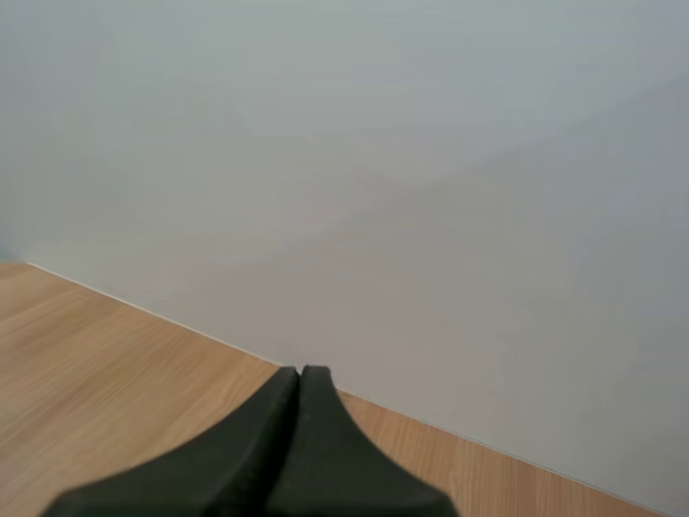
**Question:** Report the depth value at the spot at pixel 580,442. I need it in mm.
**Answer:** 413 mm

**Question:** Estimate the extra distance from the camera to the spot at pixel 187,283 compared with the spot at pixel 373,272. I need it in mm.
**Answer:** 103 mm

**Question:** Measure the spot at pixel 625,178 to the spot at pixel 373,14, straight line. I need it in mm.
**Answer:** 229 mm

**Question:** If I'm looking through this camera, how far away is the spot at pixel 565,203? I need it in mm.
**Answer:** 340 mm

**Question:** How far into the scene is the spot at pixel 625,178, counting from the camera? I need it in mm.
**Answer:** 319 mm

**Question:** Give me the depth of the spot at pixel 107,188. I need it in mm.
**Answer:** 517 mm

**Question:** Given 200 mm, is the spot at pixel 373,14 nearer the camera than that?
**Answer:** no

